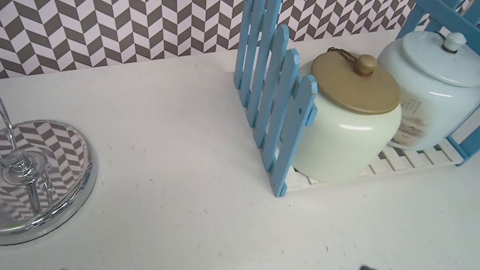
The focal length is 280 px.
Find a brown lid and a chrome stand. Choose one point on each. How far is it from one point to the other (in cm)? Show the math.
Brown lid: pixel (355, 82), depth: about 31.1 cm
Chrome stand: pixel (24, 176), depth: about 31.9 cm
Difference in the image plane: about 38.4 cm
Depth difference = 31.9 - 31.1 = 0.8 cm
Distance = sqrt(difference in the image plane^2 + depth difference^2) = sqrt(38.4^2 + 0.8^2) = 38.4 cm
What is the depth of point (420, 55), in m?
0.337
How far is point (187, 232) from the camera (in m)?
0.318
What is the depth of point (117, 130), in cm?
39.7
